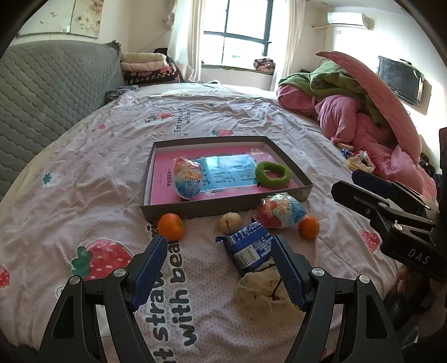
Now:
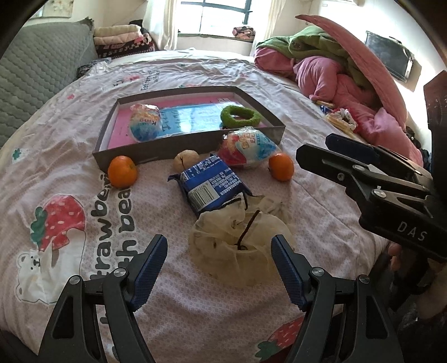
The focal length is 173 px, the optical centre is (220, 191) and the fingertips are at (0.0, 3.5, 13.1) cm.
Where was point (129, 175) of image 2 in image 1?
[179, 232]
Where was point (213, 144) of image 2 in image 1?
[252, 204]
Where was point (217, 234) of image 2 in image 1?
[257, 289]
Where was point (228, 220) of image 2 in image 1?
[266, 279]
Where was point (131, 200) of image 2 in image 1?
[181, 255]
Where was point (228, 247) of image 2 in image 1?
[265, 298]
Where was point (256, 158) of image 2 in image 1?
[289, 222]
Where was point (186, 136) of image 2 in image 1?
[229, 198]
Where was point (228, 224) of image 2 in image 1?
[266, 282]
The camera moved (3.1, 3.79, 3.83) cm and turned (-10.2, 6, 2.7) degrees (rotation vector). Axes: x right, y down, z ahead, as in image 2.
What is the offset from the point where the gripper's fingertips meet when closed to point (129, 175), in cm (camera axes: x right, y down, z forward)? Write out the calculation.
Match in image 1: (179, 232)
Lens distortion: too large to triangulate
Depth ~ 18.6 cm
Right of the camera ~ -10.9 cm
Down from the camera ~ -1.9 cm
From the fingertips = (right, down, depth) - fingertips = (-10.9, -1.9, 18.6) - (0.0, 3.5, 13.1) = (-10.9, -5.4, 5.5) cm
Is that point where the fingertips would close? no
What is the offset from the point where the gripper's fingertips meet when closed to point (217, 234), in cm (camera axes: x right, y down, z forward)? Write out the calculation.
Match in image 1: (257, 289)
Lens distortion: too large to triangulate
Depth ~ 13.5 cm
Right of the camera = (x - centre x) * depth / focal length = (217 - 220) * 13.5 / 173 = -0.2 cm
Down from the camera = (y - centre y) * depth / focal length = (234 - 191) * 13.5 / 173 = 3.4 cm
From the fingertips = (right, down, depth) - fingertips = (-0.2, 3.4, 13.5) - (0.0, 3.5, 13.1) = (-0.2, -0.1, 0.4) cm
Is that point where the fingertips would close? yes
